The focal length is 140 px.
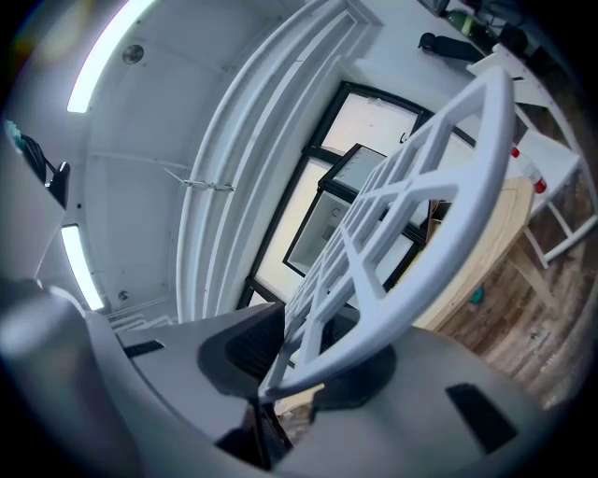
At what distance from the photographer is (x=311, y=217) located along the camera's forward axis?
0.604 m

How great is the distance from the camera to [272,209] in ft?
4.681

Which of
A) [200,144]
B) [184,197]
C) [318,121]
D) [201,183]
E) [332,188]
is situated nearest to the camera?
[332,188]

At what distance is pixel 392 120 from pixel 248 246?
6.122ft

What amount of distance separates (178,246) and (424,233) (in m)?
1.536

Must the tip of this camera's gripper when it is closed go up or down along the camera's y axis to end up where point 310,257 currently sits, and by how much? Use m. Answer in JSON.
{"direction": "down", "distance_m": 0.075}

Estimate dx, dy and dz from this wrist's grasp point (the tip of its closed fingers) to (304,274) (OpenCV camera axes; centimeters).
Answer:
(3.0, 13.3, 53.7)

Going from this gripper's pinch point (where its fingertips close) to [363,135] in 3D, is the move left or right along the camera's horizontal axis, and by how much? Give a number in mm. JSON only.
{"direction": "right", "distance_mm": 597}

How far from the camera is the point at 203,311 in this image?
1.570 meters

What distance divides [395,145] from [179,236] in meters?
1.952

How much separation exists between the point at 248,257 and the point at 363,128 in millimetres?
1762

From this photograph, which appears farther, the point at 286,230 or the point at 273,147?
the point at 286,230

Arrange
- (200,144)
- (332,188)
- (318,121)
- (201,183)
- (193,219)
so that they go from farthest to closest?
(200,144) > (318,121) > (193,219) > (201,183) > (332,188)

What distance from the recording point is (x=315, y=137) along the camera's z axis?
3.948ft

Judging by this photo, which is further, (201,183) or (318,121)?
(318,121)

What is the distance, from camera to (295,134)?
3.460 feet

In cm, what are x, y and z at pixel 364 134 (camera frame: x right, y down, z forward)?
(59.9, -91.6, 105.6)

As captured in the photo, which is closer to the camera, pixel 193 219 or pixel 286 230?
pixel 193 219

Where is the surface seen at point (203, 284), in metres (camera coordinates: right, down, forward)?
(-1.071, 0.549, 1.348)

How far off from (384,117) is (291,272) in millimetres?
1859

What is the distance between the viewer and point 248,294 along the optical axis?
1.813 m

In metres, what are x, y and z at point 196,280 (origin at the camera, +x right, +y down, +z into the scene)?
(-1.065, 0.473, 1.238)

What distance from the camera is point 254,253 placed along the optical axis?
1.603 m

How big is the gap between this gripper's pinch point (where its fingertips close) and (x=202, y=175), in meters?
1.053

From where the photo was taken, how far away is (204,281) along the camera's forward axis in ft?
4.409

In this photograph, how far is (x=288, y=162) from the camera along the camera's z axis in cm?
120.5

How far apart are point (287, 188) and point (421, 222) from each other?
122.3 centimetres
